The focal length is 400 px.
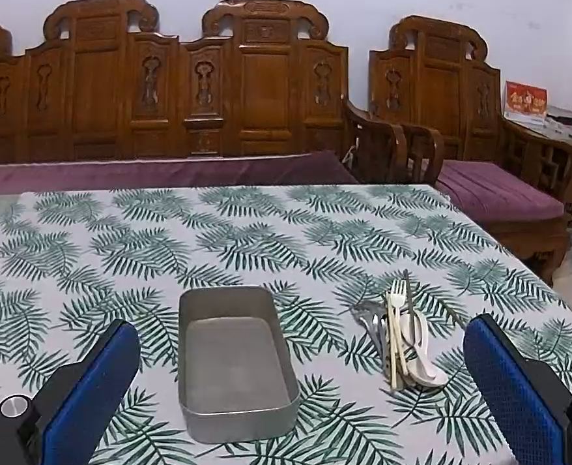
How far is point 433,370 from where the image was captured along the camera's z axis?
17.95 inches

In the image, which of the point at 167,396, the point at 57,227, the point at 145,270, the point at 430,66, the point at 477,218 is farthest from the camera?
the point at 430,66

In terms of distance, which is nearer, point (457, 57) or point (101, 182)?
point (101, 182)

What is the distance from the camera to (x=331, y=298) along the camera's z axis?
24.22 inches

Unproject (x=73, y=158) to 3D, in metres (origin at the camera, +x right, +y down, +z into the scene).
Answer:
(-0.890, -0.294, 1.490)

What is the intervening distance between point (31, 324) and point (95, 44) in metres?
1.342

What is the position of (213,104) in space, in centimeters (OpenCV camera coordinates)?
(-29.7, -51.5, 154.5)

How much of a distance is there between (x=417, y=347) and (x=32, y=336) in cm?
53.5

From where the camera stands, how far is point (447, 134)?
5.661 ft

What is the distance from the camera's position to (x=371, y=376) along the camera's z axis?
473 mm

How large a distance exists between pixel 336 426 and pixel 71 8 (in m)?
1.752

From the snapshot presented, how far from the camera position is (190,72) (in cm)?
150.1

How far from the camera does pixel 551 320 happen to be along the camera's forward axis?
1.827ft

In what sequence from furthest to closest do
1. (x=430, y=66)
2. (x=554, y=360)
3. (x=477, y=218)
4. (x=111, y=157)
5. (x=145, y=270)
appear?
1. (x=430, y=66)
2. (x=111, y=157)
3. (x=477, y=218)
4. (x=145, y=270)
5. (x=554, y=360)

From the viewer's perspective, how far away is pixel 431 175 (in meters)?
1.180

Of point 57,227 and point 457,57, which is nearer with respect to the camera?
point 57,227

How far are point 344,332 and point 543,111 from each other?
1.900 metres

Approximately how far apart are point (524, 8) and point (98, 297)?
2237 millimetres

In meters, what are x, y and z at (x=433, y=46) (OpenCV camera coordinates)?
(0.674, -0.845, 1.606)

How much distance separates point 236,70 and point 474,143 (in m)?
1.157

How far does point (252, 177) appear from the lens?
1407mm

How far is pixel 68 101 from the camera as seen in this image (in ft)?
4.706

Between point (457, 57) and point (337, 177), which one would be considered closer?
point (337, 177)
